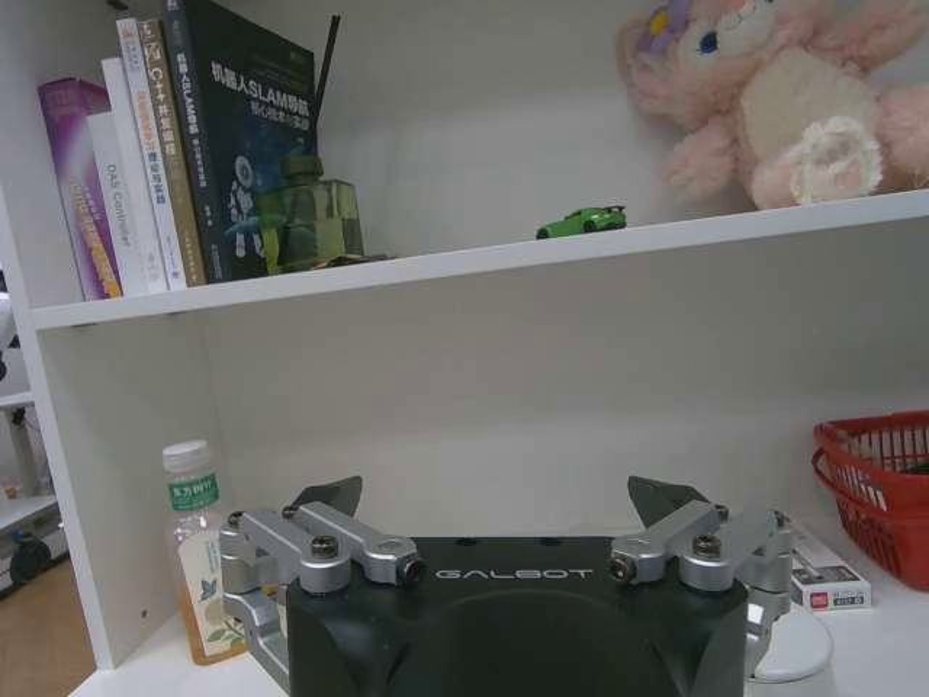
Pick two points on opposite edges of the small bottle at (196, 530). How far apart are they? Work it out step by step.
Physical size ~ 20.6 cm
Edges: (183, 443), (217, 661)
Size in the image = sqrt((217 - 183)**2 + (661 - 443)**2) = 221 px
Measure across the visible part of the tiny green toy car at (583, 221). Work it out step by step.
Physical size ~ 7.1 cm
Edges: (543, 227), (625, 215)
Size in the image = sqrt((625 - 543)**2 + (227 - 215)**2) = 83 px
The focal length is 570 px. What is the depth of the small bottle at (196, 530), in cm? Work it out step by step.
Depth = focal length * physical size / size in the image = 570 * 20.6 / 221 = 53.1 cm
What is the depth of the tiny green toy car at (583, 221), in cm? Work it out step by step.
Depth = focal length * physical size / size in the image = 570 * 7.1 / 83 = 48.8 cm
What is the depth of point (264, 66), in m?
0.583
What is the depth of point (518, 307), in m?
0.671
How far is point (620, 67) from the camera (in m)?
0.611
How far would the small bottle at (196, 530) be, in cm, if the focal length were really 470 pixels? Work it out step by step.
Depth = focal length * physical size / size in the image = 470 * 20.6 / 221 = 43.8 cm
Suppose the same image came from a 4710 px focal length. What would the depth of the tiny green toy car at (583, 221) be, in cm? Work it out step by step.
Depth = focal length * physical size / size in the image = 4710 * 7.1 / 83 = 402.9 cm
